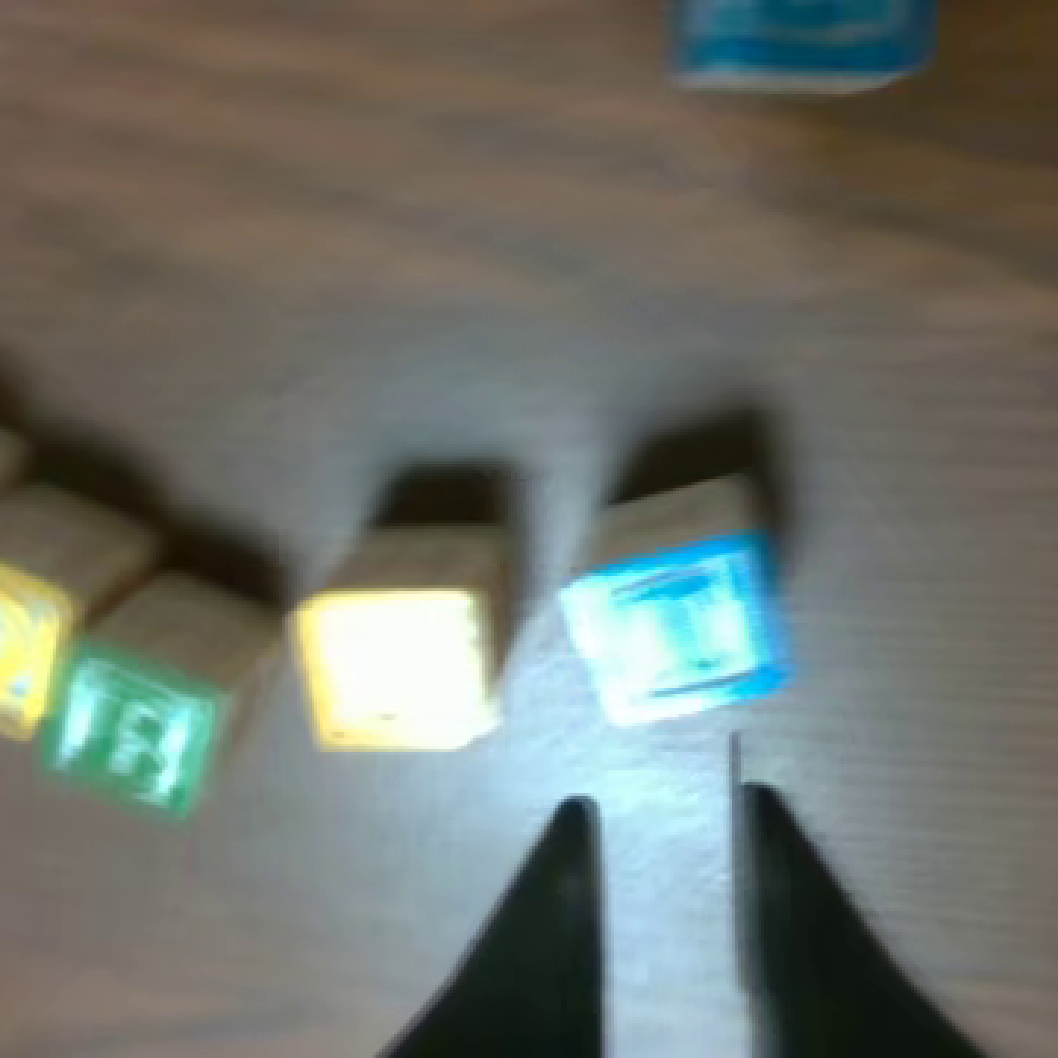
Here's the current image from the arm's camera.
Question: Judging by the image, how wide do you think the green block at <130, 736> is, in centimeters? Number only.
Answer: 2.9

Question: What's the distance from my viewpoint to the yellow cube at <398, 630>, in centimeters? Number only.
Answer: 16.4

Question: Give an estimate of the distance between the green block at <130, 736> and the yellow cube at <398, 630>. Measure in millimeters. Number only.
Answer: 56

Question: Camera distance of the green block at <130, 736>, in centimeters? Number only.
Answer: 17.3

